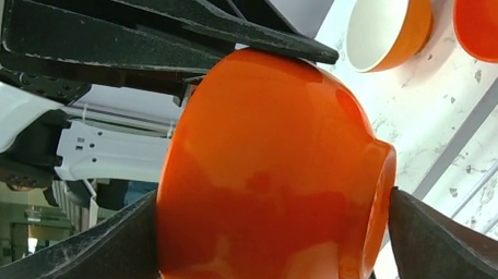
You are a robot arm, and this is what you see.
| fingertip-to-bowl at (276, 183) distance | 2.3 centimeters. |
